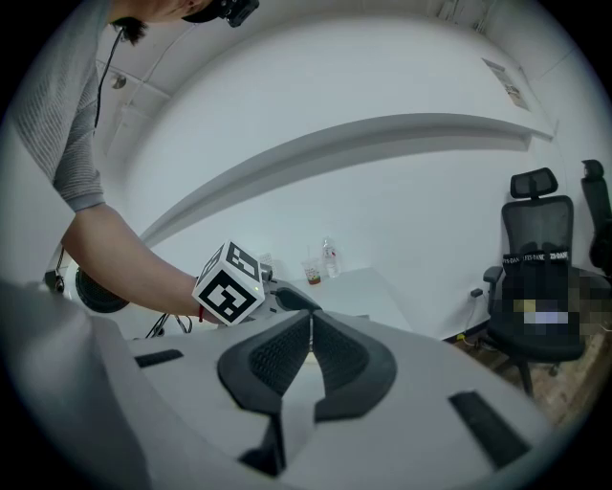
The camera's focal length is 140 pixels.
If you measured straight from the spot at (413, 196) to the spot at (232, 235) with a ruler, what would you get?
Looks like 115 centimeters.
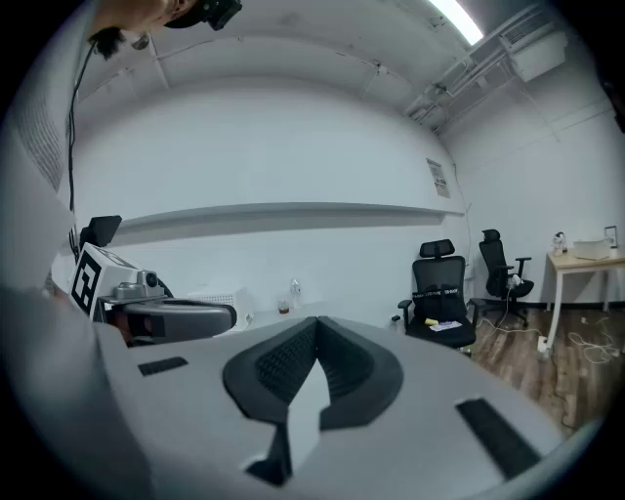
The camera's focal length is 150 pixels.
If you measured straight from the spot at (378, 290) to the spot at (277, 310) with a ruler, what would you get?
Looks like 89 centimeters.
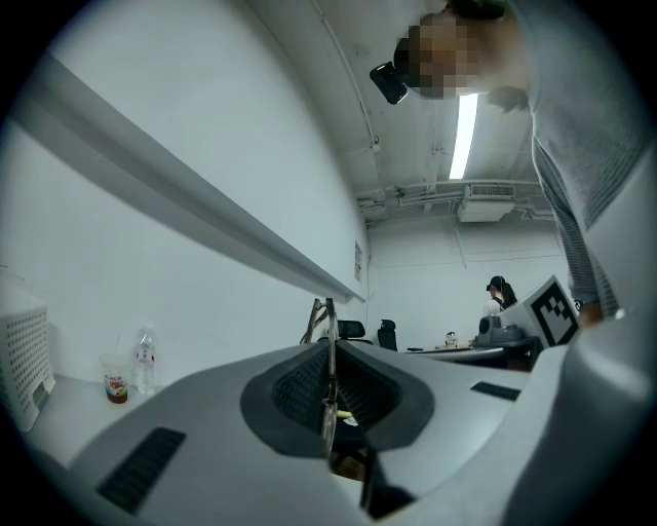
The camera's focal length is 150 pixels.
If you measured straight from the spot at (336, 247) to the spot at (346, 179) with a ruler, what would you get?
Looks like 119 centimeters.
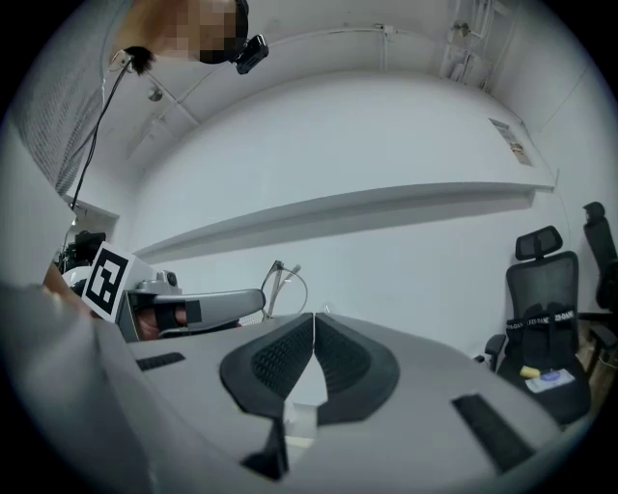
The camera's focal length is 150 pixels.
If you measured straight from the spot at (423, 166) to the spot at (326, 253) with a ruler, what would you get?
Looks like 72 centimeters.
